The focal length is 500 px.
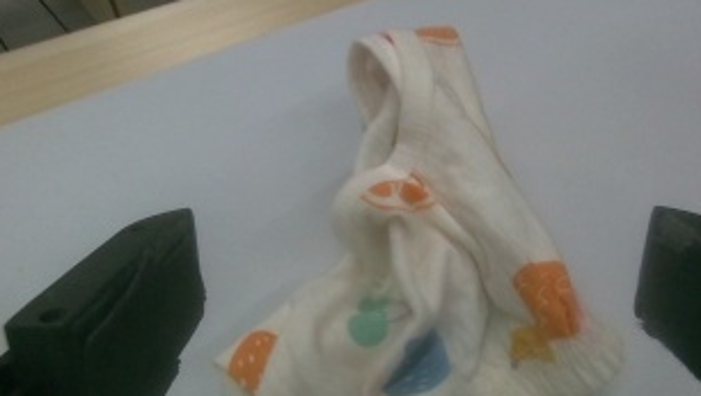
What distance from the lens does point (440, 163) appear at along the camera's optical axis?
0.164m

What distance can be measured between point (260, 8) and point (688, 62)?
0.289 meters

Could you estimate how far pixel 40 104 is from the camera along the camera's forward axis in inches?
11.42

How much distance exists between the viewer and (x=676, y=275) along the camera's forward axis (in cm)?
7.1

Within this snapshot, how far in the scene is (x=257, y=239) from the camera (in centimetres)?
21.2

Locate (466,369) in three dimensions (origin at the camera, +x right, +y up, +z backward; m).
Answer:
(0.035, -0.051, -0.147)

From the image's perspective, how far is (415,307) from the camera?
14.6 cm

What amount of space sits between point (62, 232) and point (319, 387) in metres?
0.141

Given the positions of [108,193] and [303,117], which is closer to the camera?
[108,193]

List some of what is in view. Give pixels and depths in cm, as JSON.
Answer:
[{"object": "crumpled white garment", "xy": [431, 294], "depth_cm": 14.9}]

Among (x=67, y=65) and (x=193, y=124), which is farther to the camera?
(x=67, y=65)

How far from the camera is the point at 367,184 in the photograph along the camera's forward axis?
6.46 inches

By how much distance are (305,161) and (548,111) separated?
137 mm

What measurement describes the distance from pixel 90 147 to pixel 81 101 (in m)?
0.037

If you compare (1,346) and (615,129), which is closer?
(1,346)

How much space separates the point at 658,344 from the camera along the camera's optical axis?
0.184m

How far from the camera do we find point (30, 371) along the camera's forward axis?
0.062 meters

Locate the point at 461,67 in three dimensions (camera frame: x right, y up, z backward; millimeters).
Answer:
(42, 49, -185)
